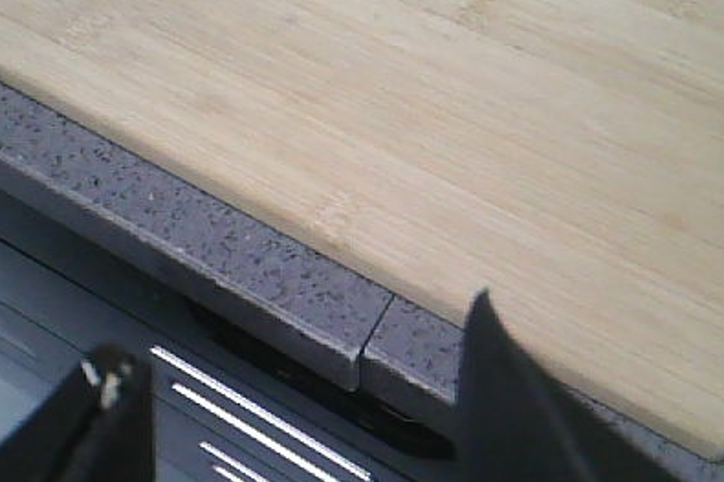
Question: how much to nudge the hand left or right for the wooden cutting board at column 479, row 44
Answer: 0.073 metres to the right

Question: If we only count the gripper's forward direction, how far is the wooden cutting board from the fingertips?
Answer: about 0.251 metres

